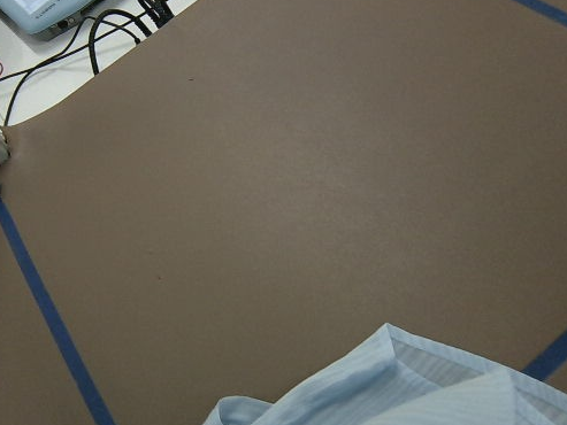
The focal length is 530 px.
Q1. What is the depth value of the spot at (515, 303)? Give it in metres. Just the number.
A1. 0.286

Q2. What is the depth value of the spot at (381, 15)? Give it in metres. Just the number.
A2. 0.419

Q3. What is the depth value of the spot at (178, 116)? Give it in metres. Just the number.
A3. 0.419

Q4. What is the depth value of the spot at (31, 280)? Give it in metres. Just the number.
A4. 0.372

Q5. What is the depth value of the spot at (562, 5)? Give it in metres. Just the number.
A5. 0.380

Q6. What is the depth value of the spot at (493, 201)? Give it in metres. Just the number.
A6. 0.319

